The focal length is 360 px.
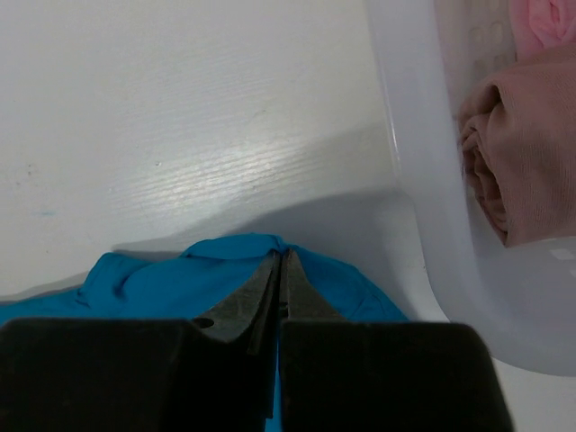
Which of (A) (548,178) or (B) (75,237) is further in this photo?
(B) (75,237)

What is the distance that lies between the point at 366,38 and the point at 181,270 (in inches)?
6.74

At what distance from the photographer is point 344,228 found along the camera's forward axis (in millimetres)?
215

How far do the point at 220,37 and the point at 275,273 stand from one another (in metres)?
0.158

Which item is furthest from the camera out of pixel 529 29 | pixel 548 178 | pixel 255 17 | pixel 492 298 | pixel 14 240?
pixel 14 240

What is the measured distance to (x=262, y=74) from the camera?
0.206 metres

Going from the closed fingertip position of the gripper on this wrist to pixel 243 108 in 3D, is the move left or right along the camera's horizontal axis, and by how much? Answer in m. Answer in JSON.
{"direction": "left", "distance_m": 0.026}

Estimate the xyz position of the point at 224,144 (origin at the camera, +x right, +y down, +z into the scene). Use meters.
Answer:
(-0.044, -0.043, 0.220)

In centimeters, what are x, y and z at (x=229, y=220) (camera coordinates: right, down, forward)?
(-4.3, 0.4, 23.0)

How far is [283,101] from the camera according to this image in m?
0.207

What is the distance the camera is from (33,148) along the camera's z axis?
0.250 m

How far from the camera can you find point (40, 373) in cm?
3.1

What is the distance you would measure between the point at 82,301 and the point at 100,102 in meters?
0.138

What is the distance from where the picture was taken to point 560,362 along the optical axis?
0.104 m

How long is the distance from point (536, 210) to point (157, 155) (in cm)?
20.9

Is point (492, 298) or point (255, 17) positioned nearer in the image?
point (492, 298)

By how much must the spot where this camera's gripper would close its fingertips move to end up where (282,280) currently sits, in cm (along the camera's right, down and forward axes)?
(0.1, 0.2, -3.9)

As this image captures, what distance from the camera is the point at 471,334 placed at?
1.39 inches

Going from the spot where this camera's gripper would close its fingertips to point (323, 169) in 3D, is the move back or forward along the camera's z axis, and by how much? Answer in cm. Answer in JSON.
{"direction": "forward", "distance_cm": 6.1}

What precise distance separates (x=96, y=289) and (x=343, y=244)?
6.59 inches

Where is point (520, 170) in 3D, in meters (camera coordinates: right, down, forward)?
(0.082, -0.016, 0.128)

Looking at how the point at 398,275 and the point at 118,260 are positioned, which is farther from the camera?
the point at 118,260

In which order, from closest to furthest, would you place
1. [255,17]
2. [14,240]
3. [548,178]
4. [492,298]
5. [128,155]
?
[492,298]
[548,178]
[255,17]
[128,155]
[14,240]

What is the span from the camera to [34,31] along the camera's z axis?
231mm

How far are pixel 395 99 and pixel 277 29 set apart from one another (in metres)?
0.127

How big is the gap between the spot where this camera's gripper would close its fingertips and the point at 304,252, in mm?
49

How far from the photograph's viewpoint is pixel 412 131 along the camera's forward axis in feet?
0.336
